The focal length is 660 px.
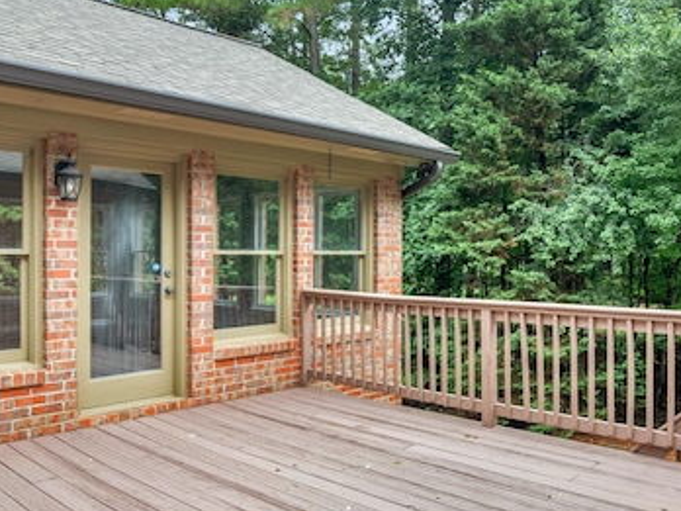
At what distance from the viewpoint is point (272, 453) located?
399 centimetres

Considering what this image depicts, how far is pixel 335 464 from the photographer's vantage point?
12.3 feet

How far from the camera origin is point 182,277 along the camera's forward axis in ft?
17.4

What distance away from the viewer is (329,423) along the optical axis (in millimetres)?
4644

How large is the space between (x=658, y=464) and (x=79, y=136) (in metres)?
4.25

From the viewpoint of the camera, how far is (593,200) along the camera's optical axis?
876 centimetres

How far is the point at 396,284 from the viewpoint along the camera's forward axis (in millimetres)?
6712

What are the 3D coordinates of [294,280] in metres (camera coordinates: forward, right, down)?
(5.97, -0.39, 0.23)

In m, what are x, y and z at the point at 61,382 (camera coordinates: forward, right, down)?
(4.64, -1.82, 0.84)

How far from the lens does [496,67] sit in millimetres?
11348

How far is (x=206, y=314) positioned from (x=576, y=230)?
572 centimetres

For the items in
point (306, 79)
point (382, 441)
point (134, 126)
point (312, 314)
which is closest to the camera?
point (382, 441)

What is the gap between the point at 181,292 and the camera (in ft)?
17.4

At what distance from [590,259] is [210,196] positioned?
19.8ft

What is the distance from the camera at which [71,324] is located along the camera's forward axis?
469 cm

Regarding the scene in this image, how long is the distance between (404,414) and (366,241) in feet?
7.05

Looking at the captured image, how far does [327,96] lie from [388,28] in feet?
27.9

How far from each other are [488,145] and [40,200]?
7.27 m

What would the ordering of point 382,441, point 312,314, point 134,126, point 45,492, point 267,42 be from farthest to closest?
point 267,42
point 312,314
point 134,126
point 382,441
point 45,492

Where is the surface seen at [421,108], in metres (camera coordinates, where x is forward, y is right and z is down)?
(12.06, 1.52, -2.70)

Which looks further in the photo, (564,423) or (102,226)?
(102,226)

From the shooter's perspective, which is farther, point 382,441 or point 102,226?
point 102,226
